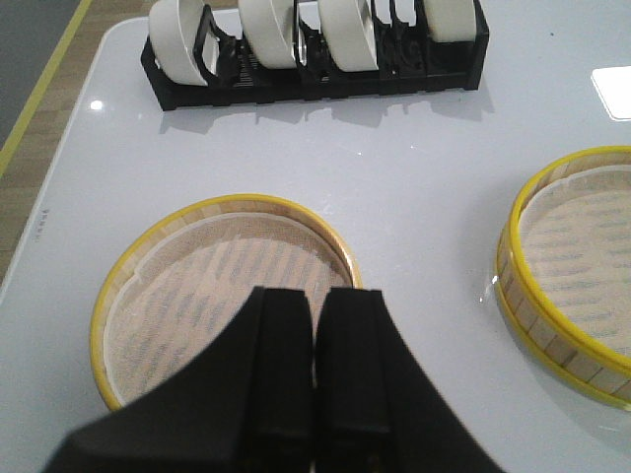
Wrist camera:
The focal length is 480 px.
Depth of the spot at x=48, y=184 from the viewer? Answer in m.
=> 0.568 meters
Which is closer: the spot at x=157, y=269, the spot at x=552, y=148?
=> The spot at x=157, y=269
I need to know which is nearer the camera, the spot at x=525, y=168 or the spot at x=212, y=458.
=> The spot at x=212, y=458
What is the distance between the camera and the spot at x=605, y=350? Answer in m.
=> 0.333 meters
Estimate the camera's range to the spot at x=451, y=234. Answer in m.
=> 0.479 meters
